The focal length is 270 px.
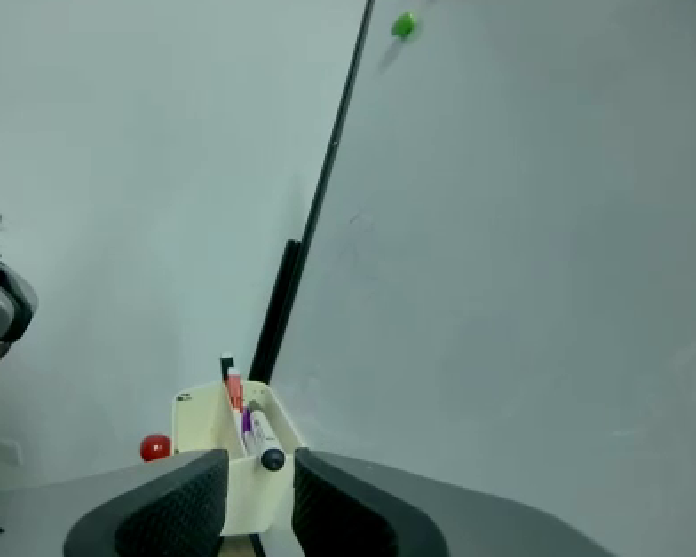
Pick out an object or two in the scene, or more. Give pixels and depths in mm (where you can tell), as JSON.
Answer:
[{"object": "whiteboard", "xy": [586, 219]}, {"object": "red-capped marker", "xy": [233, 389], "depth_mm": 231}, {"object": "cream holder", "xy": [197, 428], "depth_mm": 230}]

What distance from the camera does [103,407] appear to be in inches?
18.81

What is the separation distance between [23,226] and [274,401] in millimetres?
744

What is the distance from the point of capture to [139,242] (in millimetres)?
526

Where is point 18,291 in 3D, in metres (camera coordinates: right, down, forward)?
(-0.189, 0.000, 0.083)

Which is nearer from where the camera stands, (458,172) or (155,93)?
(458,172)

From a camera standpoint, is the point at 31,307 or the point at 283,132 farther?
the point at 283,132

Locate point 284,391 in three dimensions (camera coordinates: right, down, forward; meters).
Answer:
(-0.058, 0.111, 0.244)

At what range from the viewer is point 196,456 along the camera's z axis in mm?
76

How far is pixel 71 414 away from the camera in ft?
1.380

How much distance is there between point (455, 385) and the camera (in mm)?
121

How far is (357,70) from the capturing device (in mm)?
290

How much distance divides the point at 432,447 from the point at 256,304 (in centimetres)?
66.7

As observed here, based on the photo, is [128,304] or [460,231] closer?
[460,231]

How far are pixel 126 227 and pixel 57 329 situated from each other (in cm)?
32.7

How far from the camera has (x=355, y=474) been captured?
75 millimetres

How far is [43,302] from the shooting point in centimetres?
38.5

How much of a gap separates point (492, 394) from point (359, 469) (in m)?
0.064
